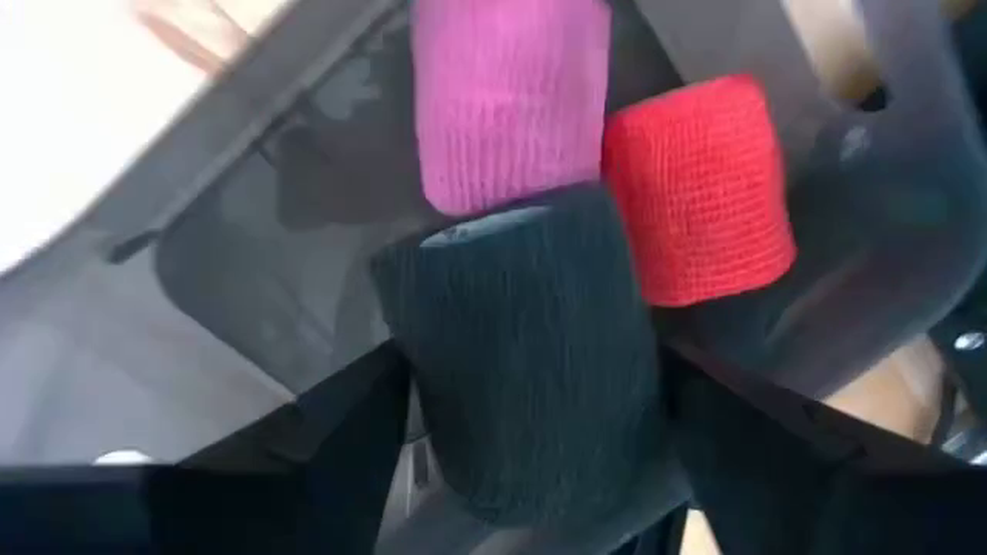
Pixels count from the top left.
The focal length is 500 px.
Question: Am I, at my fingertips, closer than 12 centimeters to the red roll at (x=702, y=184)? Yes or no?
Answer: yes

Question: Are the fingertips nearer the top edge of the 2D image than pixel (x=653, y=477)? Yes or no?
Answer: yes

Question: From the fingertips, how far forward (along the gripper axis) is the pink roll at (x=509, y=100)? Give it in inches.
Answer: 0.2 inches

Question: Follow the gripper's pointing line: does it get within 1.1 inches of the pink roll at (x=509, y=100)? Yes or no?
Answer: no

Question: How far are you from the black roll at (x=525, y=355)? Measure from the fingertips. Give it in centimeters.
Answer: 2.3 centimeters

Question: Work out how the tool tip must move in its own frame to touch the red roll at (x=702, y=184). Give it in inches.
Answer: 1.4 inches to the right / 1.4 inches up / 0.5 inches forward

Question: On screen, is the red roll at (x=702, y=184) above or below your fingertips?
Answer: above

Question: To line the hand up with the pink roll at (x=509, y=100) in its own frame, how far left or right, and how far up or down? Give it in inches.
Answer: 0.3 inches to the left / 2.1 inches up

